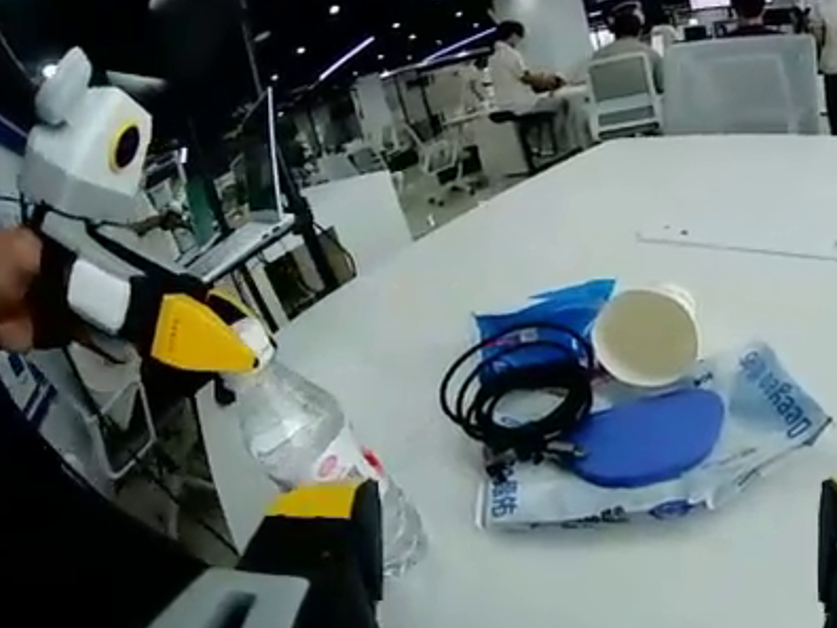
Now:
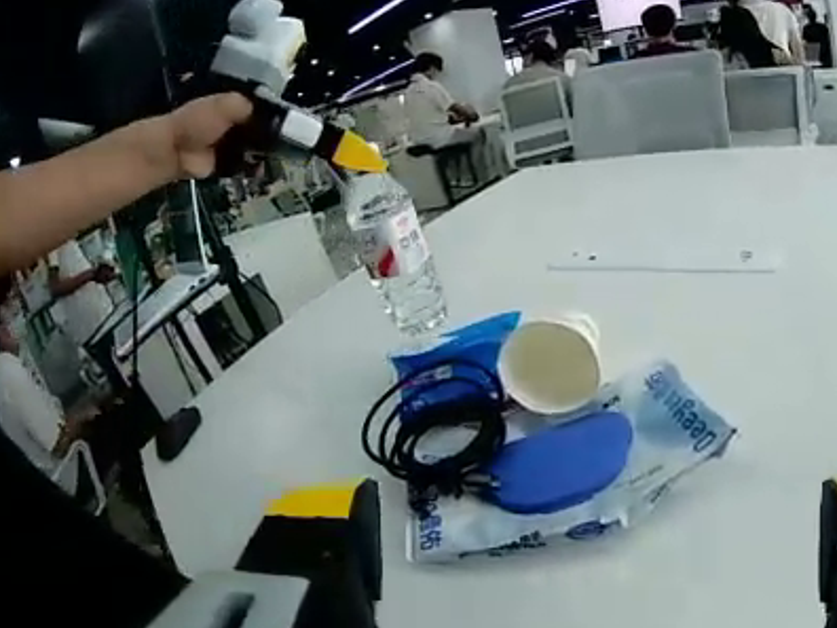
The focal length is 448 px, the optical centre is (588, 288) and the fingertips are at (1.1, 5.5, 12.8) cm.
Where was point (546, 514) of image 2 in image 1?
[630, 489]
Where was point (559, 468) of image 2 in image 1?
[645, 442]
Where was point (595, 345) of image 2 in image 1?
[694, 319]
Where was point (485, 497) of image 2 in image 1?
[566, 466]
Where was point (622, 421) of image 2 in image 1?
[714, 400]
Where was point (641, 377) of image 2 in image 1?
[736, 356]
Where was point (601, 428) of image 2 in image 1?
[691, 405]
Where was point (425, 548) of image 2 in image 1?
[497, 515]
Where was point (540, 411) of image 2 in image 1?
[631, 382]
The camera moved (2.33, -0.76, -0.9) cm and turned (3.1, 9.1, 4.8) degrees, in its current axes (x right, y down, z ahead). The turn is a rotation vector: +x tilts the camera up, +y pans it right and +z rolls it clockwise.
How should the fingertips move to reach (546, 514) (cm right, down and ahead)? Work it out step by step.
In image 1: (630, 489)
Lens distortion: too large to triangulate
Depth ≈ 26.3 cm
Right of the camera ≈ -2.7 cm
Down from the camera ≈ 14.7 cm
From the fingertips = (right, down, depth) - fingertips = (-2.7, 14.7, 26.3) - (1.1, 5.5, 12.8) = (-3.8, 9.2, 13.5) cm
Between the fingers? no
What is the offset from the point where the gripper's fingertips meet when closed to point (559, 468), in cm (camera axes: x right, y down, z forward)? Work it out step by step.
In image 1: (645, 442)
Lens distortion: too large to triangulate
Depth ≈ 29.1 cm
Right of the camera ≈ -2.0 cm
Down from the camera ≈ 12.4 cm
From the fingertips = (right, down, depth) - fingertips = (-2.0, 12.4, 29.1) - (1.1, 5.5, 12.8) = (-3.1, 6.9, 16.3) cm
Between the fingers? no
